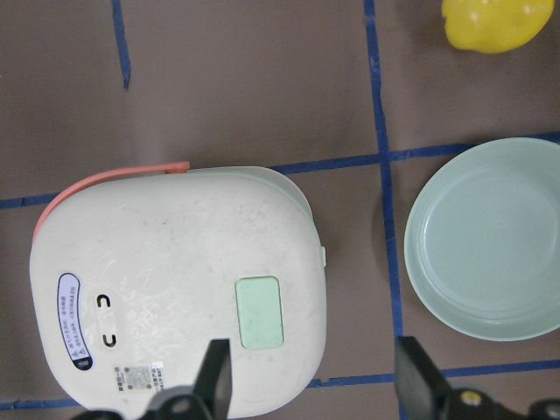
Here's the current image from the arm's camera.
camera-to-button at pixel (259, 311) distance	24.1 cm
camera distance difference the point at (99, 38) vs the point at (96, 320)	15.5 cm
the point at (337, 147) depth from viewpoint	40.5 cm
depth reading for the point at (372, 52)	38.9 cm
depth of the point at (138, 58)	40.4 cm
